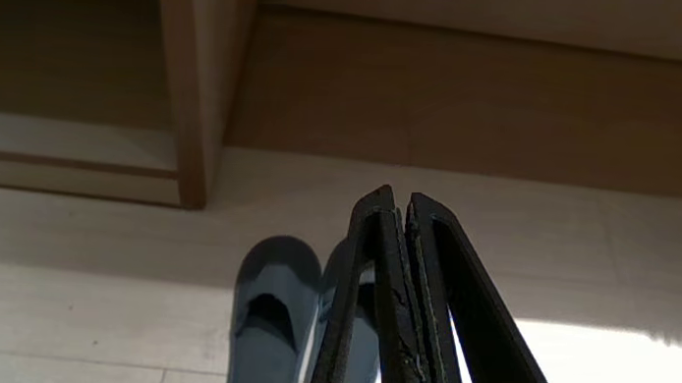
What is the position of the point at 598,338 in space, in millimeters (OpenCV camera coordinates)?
(350, 199, 842)

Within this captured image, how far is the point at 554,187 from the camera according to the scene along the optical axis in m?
1.019

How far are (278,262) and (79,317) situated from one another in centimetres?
25.6

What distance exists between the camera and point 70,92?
931 millimetres

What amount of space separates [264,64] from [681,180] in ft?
2.441

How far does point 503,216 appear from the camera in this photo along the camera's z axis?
3.171ft

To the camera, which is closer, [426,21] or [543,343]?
[543,343]

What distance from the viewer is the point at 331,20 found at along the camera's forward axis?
4.087 ft

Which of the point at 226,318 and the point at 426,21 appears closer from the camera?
the point at 226,318

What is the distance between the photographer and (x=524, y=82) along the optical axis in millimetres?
1183

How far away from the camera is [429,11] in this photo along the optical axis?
124.0 centimetres

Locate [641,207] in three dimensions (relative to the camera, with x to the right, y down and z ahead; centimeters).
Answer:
(48.4, 2.6, 101.1)

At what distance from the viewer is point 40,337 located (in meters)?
0.761

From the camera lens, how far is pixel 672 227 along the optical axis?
98.9cm

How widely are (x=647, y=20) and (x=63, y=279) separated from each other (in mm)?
1125

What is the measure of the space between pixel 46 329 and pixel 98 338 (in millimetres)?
64

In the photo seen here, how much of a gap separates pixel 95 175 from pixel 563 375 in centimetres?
67.7

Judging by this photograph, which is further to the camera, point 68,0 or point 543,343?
point 68,0

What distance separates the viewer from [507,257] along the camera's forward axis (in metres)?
0.916

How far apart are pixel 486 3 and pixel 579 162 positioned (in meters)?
0.368

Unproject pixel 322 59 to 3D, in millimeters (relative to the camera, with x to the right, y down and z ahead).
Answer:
(-33, -238, 1166)
